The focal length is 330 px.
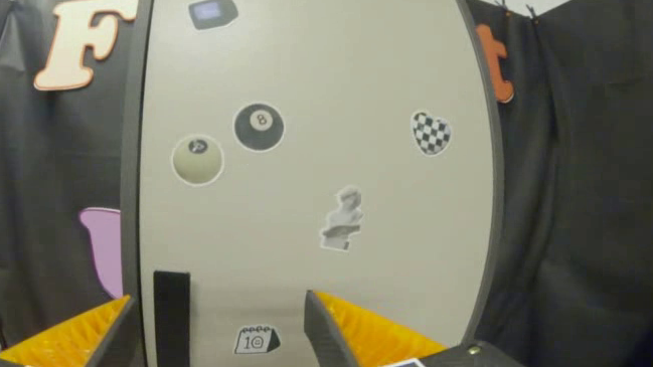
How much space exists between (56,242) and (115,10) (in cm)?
66.5

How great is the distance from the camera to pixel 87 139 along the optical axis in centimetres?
55.7

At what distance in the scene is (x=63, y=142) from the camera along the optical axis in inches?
21.38

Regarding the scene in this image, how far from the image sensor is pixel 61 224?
539mm

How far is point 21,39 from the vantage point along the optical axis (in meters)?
0.506

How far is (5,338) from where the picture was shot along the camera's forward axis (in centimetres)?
45.7

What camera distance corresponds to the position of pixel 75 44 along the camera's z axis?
1.782 feet

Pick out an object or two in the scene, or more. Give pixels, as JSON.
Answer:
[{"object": "tall cabinet", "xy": [317, 196]}, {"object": "black vertical handle", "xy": [173, 327]}]

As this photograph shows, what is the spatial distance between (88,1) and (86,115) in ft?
1.233

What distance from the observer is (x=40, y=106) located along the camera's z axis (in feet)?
1.722

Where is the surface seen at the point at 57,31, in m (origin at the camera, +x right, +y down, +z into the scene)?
(-0.626, -0.442, 0.525)

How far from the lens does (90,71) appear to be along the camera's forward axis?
556 millimetres

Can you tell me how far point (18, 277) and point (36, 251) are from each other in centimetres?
10.9

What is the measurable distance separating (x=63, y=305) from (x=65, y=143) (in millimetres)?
444

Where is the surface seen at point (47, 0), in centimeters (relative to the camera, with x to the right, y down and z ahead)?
(-71.5, -60.1, 52.4)
